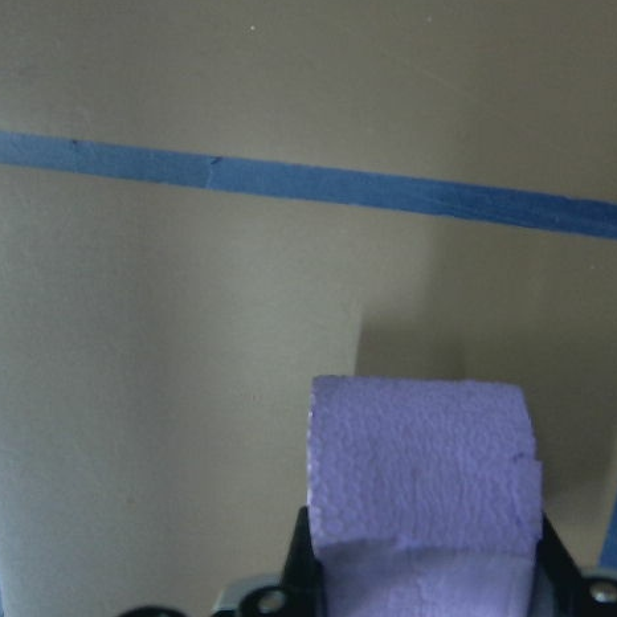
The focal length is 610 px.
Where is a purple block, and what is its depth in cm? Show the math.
Pixel: (424, 469)
Edges: (309, 502), (540, 502)
Size in the image = 540 - 309 = 231 px
True size ~ 5.3 cm
Depth = focal length * true size / size in the image = 610 * 5.3 / 231 = 14.0 cm
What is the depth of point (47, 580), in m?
0.247
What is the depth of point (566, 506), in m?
0.199
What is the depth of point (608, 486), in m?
0.195
